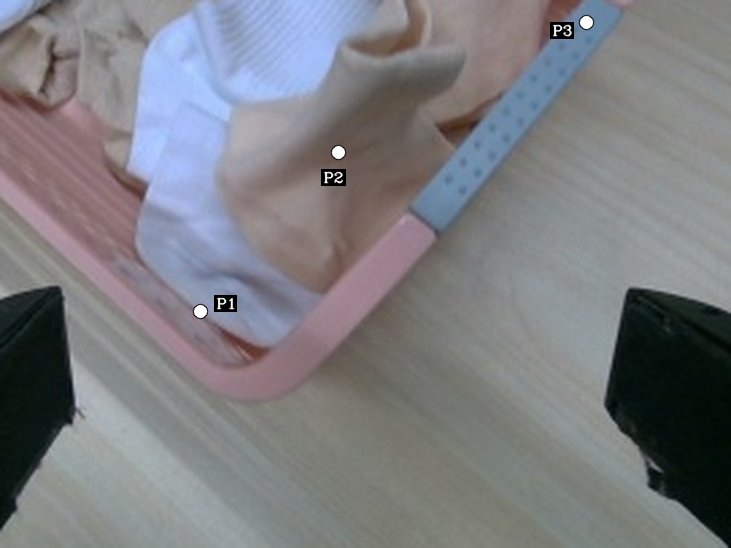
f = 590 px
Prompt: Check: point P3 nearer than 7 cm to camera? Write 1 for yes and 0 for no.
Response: 0

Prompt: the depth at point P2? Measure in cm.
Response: 16.7

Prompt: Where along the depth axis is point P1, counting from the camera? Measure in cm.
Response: 20.1

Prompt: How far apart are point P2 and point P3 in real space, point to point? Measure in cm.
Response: 7.2

